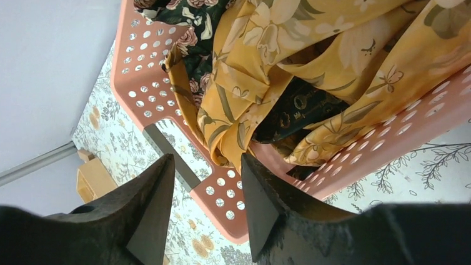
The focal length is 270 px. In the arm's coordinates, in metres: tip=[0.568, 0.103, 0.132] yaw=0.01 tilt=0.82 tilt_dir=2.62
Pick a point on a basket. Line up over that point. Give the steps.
Basket: at (440, 111)
Spot straight below the gripper: (261, 124)
Gap right in the picture ≈ 0.086 m
Gap up in the picture ≈ 0.038 m
Picture right, in the arm's axes = (cos(yaw), sin(yaw)) = (cos(0.01), sin(0.01)) = (1.000, 0.010)
Picture up, in the arm's axes = (-sin(yaw), cos(yaw)) = (-0.010, 1.000)
Move = gap right * picture right + gap up * picture up = 0.086 * (1.000, 0.010) + 0.038 * (-0.010, 1.000) = (0.086, 0.039) m
Goal = tip + move = (0.568, 0.103) + (0.086, 0.039) = (0.654, 0.142) m
Length of the move = sqrt(0.086^2 + 0.039^2) = 0.094 m
Already lined up (within 0.02 m)? 0.094 >= 0.02, so no
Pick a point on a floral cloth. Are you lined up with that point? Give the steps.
Floral cloth: at (396, 36)
Spot straight below the gripper: (261, 124)
Gap right in the picture ≈ 0.059 m
Gap up in the picture ≈ 0.061 m
Picture right, in the arm's axes = (cos(yaw), sin(yaw)) = (cos(0.01), sin(0.01)) = (1.000, 0.010)
Picture up, in the arm's axes = (-sin(yaw), cos(yaw)) = (-0.010, 1.000)
Move = gap right * picture right + gap up * picture up = 0.059 * (1.000, 0.010) + 0.061 * (-0.010, 1.000) = (0.058, 0.062) m
Goal = tip + move = (0.568, 0.103) + (0.058, 0.062) = (0.626, 0.165) m
Length of the move = sqrt(0.058^2 + 0.062^2) = 0.085 m
Lined up (within 0.02 m)? 0.085 >= 0.02, so no
